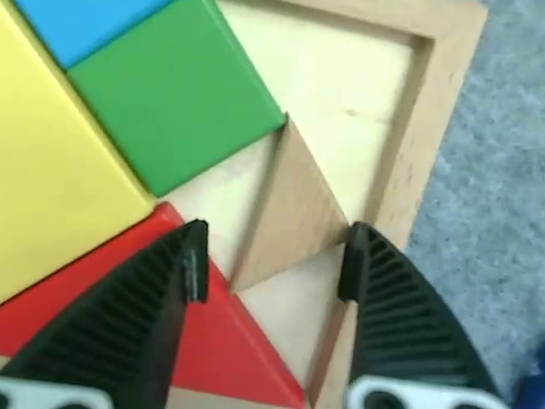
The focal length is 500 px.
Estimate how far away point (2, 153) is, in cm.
13.4
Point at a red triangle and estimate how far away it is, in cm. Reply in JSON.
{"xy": [229, 359], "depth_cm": 14.7}
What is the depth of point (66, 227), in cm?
13.8
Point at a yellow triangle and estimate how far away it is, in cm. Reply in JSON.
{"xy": [38, 188], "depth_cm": 13.6}
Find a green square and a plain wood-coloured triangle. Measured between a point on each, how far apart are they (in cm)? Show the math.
Green square: at (177, 93), depth ≈ 12.8 cm
Plain wood-coloured triangle: at (298, 221), depth ≈ 13.9 cm
Gap across the image ≈ 4.7 cm
Depth gap = 13.9 − 12.8 = 1.1 cm
Distance = √(gap across the image² + depth gap²) = √(4.7² + 1.1²) = 4.8 cm
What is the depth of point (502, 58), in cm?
12.9
